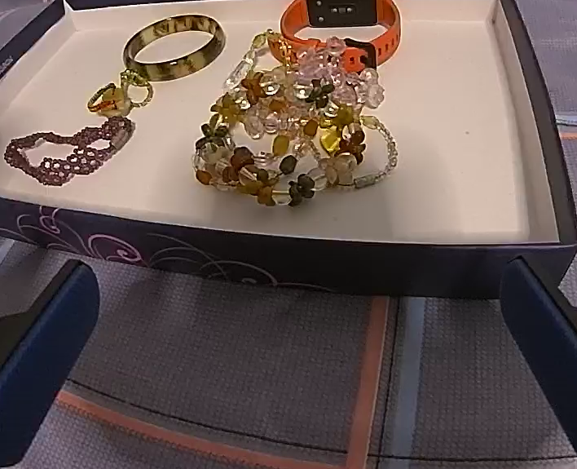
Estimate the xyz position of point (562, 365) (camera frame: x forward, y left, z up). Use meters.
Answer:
(0.081, -0.050, -0.027)

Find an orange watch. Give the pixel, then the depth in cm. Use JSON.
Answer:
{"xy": [343, 16], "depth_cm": 26.5}

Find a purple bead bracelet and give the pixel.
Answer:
(70, 154)

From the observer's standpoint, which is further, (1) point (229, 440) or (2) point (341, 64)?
(2) point (341, 64)

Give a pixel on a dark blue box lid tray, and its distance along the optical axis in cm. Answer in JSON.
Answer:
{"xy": [262, 256], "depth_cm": 15.9}

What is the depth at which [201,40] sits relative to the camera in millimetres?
285

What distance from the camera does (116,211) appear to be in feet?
0.678

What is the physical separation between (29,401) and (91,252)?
4.52 inches

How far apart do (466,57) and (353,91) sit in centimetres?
7.6

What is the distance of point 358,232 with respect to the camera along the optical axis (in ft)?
0.604

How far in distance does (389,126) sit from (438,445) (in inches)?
5.42

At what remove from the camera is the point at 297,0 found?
0.259m

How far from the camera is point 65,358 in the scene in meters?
0.096

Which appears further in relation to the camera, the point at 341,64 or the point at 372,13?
the point at 372,13

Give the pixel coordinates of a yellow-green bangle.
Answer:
(173,46)

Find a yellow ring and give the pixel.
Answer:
(115,101)

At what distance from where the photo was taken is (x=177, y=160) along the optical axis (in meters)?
0.221

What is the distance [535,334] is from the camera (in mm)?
93

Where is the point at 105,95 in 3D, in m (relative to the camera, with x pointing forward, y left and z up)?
(0.249, 0.099, 0.071)

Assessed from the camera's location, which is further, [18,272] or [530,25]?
[530,25]

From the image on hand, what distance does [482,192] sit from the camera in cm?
18.7

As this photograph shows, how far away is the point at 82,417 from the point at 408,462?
0.103 m
